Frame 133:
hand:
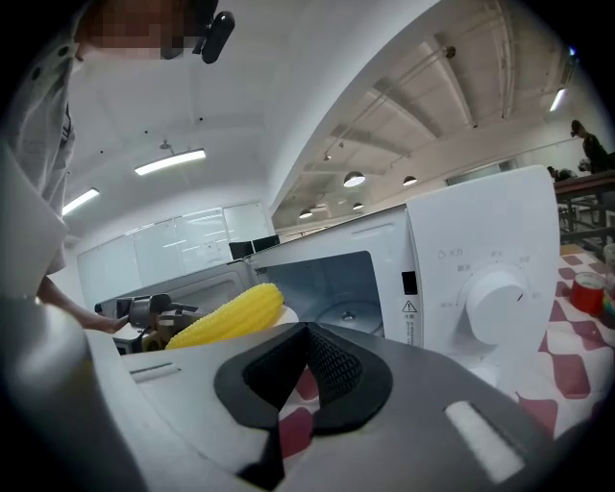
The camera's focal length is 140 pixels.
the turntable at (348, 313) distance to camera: 13 in
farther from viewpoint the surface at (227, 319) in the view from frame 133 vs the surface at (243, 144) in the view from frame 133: the surface at (243, 144) in the view from frame 133
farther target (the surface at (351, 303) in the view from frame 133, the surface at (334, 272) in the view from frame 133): the surface at (334, 272) in the view from frame 133
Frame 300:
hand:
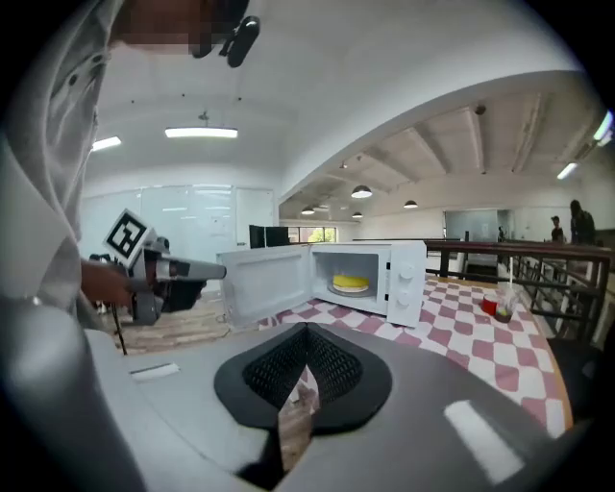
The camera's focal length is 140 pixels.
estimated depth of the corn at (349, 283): 23 in
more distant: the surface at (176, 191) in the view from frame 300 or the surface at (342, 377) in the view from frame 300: the surface at (176, 191) in the view from frame 300
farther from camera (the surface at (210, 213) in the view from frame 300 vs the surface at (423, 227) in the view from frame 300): the surface at (423, 227) in the view from frame 300
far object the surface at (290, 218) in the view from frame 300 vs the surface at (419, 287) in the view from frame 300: the surface at (290, 218) in the view from frame 300
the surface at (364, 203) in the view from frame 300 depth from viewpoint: 221 in
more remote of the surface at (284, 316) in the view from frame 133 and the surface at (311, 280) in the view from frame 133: the surface at (311, 280) in the view from frame 133
